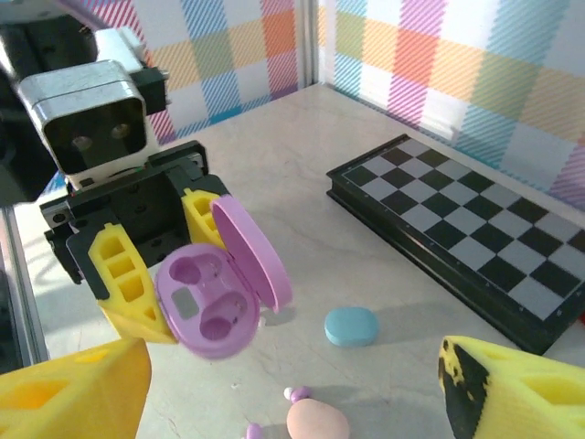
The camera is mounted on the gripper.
**Question:** Tell which is farther away: point (473, 300) or point (107, 200).
**Answer:** point (473, 300)

**Question:** Which is the far one, point (24, 249) or point (219, 326)?
**Answer:** point (24, 249)

**Question:** Which of point (292, 31) and point (42, 41) is the camera farther from?
**Answer:** point (292, 31)

